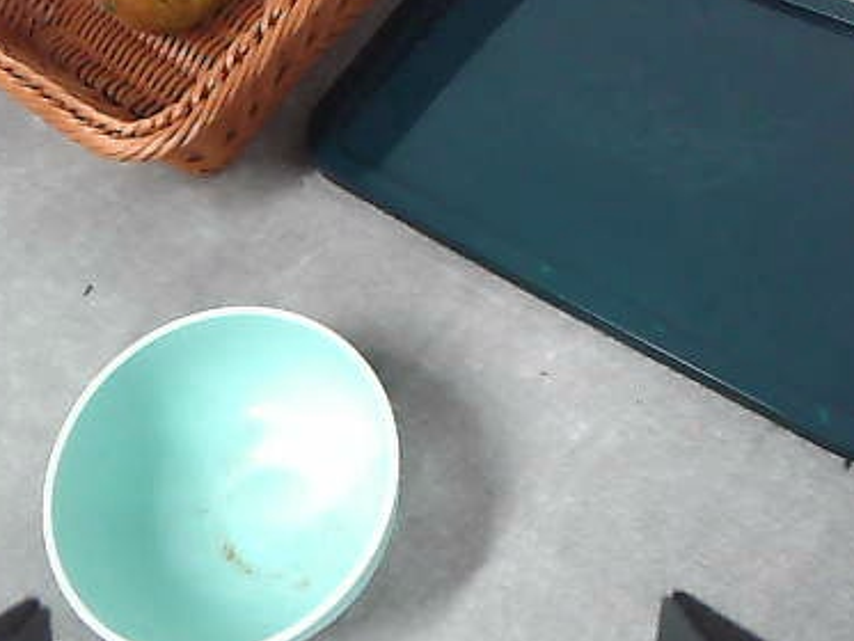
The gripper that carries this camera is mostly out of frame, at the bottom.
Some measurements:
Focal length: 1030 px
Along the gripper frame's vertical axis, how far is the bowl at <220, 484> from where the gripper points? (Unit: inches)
It's 4.1 in down in the gripper's frame.
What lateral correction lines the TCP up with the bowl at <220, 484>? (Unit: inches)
Estimate: 2.0 in to the left.
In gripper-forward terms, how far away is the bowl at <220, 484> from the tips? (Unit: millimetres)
Around 245 mm forward.
